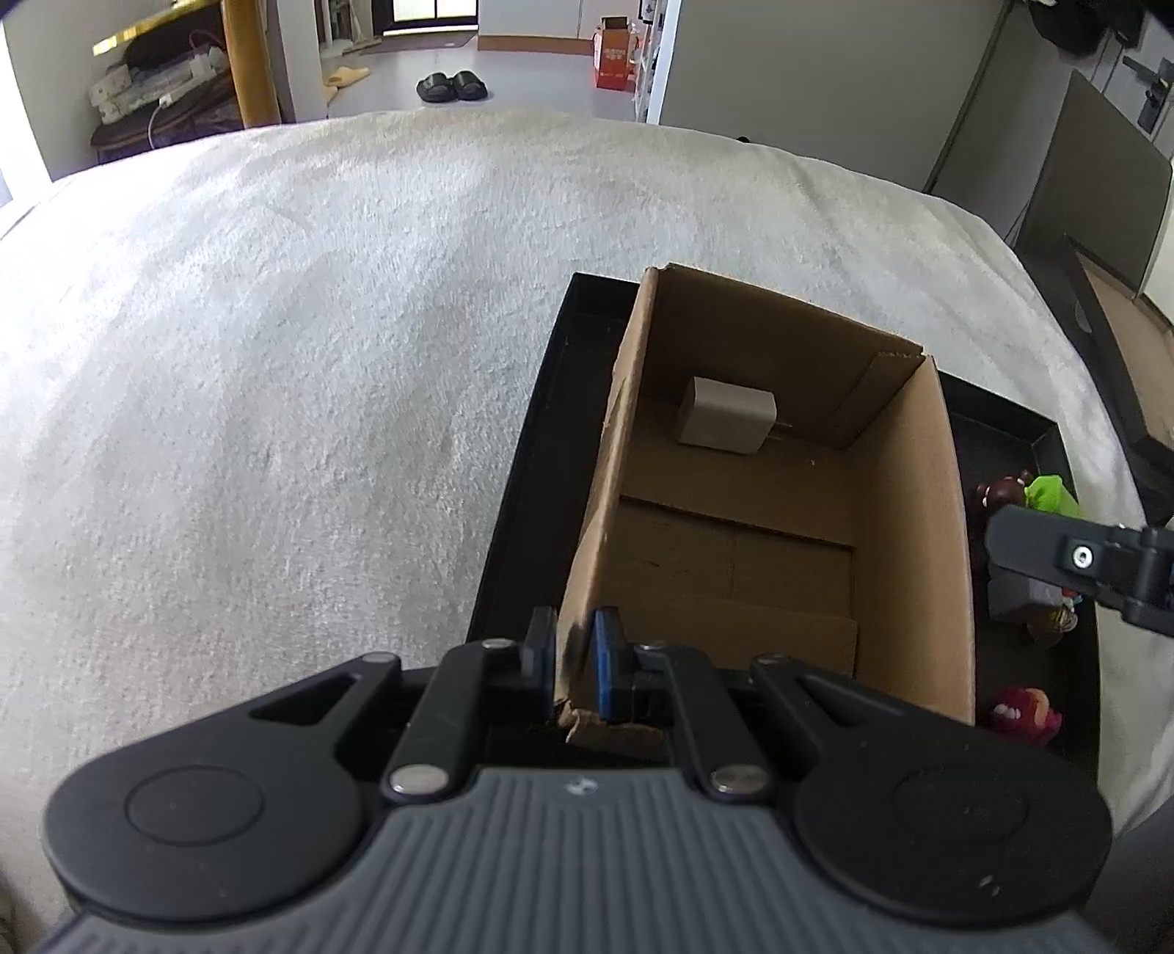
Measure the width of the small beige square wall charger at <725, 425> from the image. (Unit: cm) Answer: 5.2 cm.
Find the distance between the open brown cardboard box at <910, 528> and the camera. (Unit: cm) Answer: 23.0 cm.
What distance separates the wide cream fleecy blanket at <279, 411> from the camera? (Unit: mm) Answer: 303 mm.
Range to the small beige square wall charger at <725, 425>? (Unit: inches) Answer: 11.1 in.
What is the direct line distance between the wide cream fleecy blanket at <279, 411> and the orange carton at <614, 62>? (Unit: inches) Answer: 82.1 in.
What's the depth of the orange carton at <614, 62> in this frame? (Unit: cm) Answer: 162.0 cm.
